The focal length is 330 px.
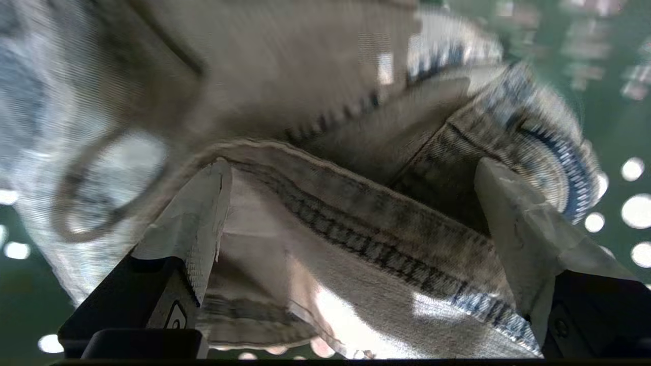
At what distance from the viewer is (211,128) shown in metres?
0.133

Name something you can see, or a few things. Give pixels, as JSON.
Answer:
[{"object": "clothes", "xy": [356, 214]}]
